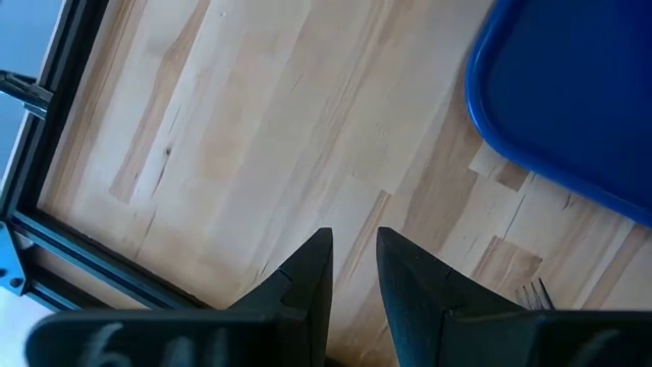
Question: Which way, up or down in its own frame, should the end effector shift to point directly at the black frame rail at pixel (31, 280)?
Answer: down

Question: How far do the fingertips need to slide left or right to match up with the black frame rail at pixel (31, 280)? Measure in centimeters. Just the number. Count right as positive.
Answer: -30.4

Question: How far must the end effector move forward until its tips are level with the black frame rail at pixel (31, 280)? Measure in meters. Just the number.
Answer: 0.173

